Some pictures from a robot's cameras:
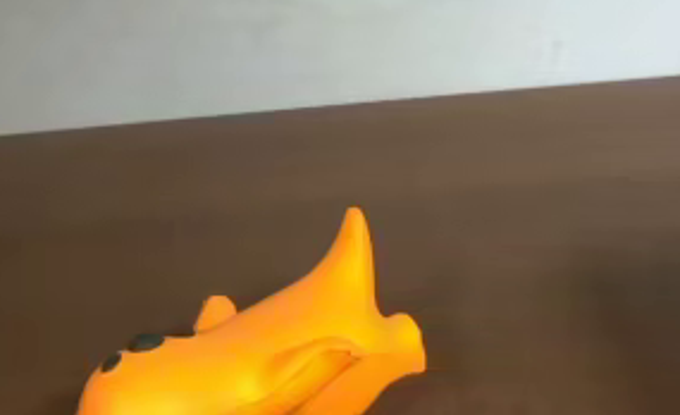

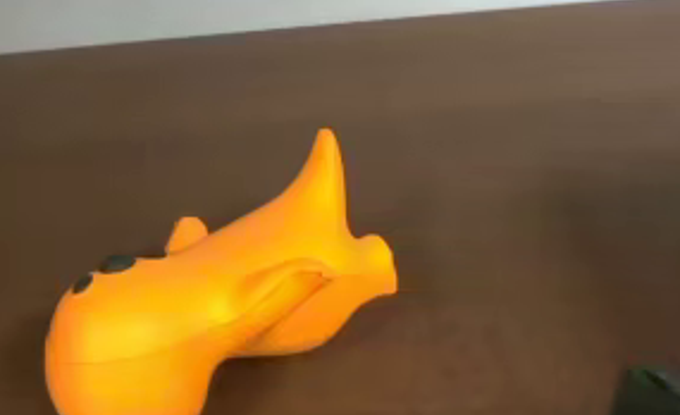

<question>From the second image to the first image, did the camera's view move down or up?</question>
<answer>up</answer>
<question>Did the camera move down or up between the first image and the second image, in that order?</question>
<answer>down</answer>
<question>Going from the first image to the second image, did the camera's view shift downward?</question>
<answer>yes</answer>
